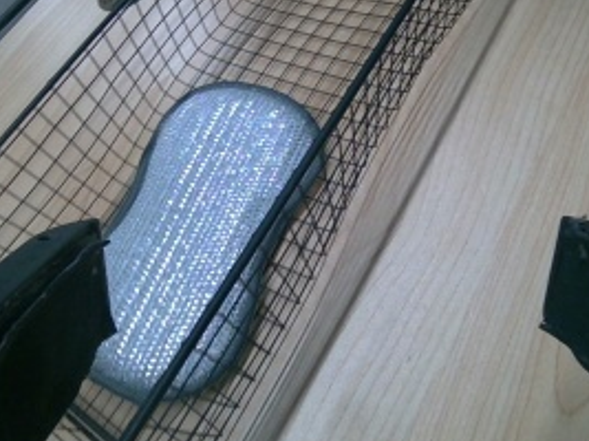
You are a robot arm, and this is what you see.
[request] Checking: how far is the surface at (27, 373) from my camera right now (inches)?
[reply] ~2.6 in
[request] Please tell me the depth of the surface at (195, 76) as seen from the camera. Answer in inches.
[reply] ~12.4 in
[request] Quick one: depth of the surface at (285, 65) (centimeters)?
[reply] ~30.0 cm
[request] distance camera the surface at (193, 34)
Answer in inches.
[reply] ~13.1 in
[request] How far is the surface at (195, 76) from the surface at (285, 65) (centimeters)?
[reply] ~6.2 cm
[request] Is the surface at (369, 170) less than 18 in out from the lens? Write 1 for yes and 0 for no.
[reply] 1
